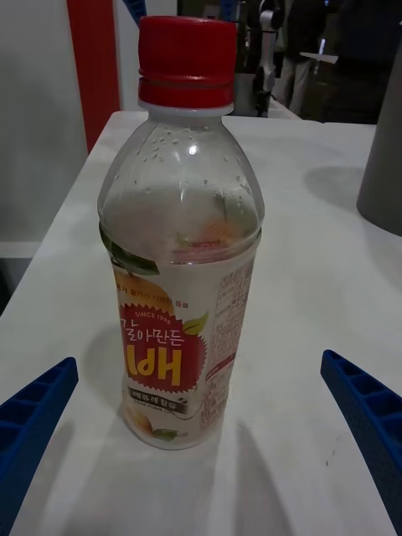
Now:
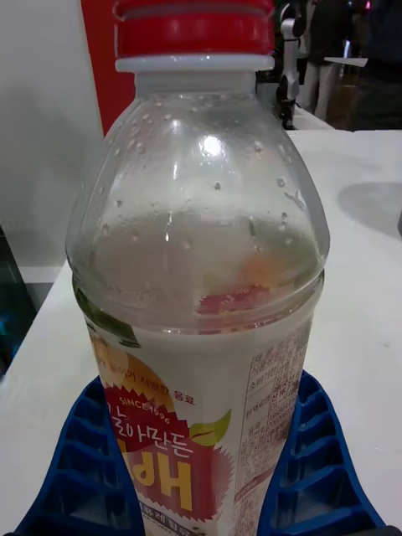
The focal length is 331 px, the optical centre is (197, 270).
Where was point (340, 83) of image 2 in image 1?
[314, 79]
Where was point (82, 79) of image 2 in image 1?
[63, 54]
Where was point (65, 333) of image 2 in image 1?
[61, 278]
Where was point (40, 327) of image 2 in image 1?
[38, 272]
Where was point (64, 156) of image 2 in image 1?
[43, 132]
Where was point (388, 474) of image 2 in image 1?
hidden
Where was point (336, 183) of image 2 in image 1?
[303, 167]
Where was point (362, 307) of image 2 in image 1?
[318, 264]
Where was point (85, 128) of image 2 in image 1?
[66, 105]
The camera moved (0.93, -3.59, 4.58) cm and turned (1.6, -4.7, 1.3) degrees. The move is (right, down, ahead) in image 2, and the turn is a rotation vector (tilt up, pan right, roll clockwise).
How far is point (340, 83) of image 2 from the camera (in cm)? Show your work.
Match in image 1: (314, 79)
Lens distortion: small
Without the rotation = (314, 79) rotated by (-1.6, 4.7, -1.3) degrees = (339, 82)
Parallax in x = 339 - 340 = -1 px, too small to triangulate
Depth ≈ 277.0 cm
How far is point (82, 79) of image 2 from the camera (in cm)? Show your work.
Match in image 1: (63, 54)
Lens distortion: small
Without the rotation = (63, 54) rotated by (-1.6, 4.7, -1.3) degrees = (91, 76)
Parallax in x = 91 - 82 = 9 px, too small to triangulate
Depth ≈ 86.9 cm
